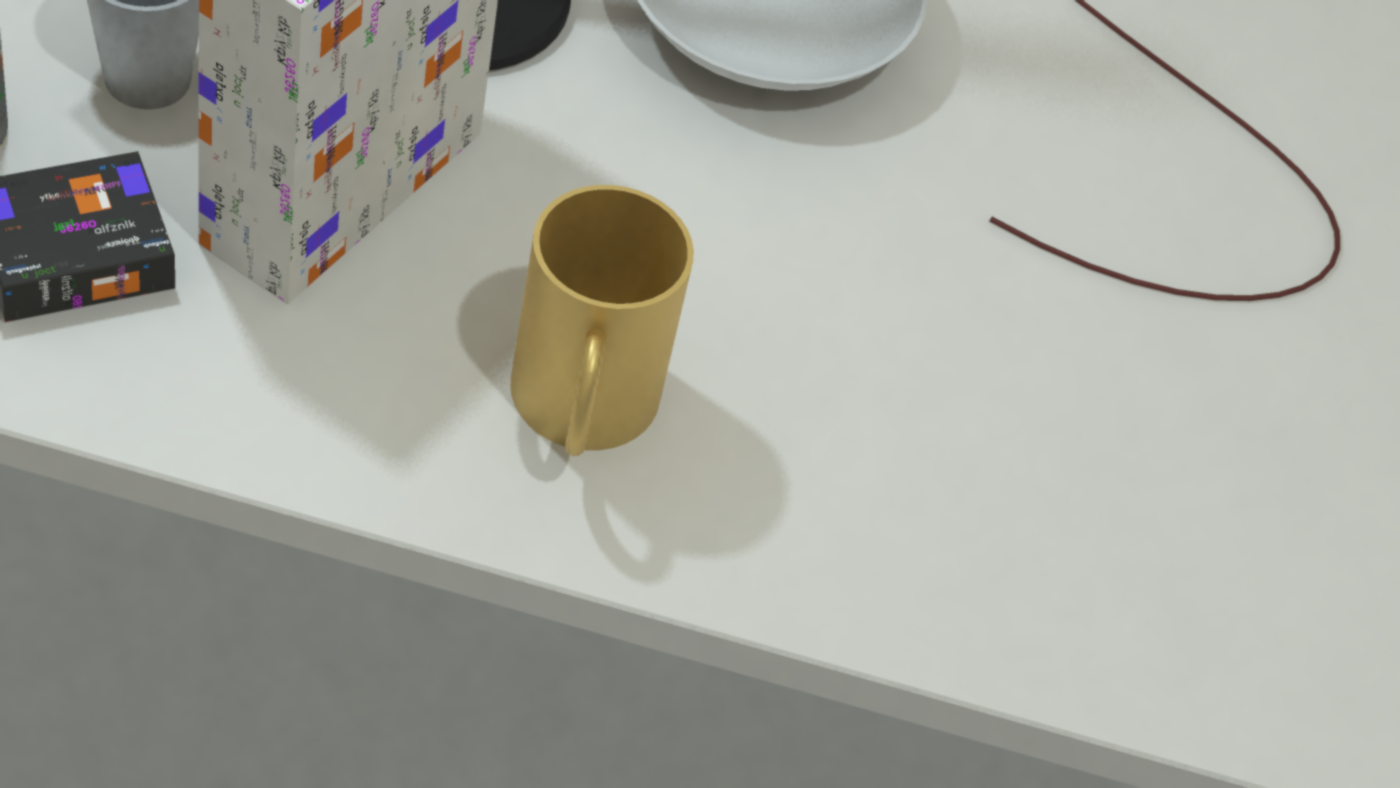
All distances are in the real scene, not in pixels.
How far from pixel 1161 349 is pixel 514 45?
397 millimetres

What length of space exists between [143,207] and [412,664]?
865mm

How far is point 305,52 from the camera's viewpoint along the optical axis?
1.20m

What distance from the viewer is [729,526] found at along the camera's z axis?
1295 millimetres

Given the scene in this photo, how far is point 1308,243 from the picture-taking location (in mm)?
1476

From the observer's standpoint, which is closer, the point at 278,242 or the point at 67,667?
the point at 278,242

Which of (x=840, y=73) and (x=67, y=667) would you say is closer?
(x=840, y=73)

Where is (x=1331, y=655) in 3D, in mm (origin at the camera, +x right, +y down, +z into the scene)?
(318, 132, 1304)

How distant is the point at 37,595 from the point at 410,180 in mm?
872

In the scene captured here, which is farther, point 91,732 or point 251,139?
point 91,732

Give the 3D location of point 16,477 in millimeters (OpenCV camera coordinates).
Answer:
(-575, 70, 2177)

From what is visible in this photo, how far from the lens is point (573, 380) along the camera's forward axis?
1.27m

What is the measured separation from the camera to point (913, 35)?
4.818 feet

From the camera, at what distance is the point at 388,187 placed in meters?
1.36

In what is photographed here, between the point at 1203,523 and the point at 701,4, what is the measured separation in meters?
0.43

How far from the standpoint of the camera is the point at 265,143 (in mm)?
1255

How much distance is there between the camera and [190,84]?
4.651 ft

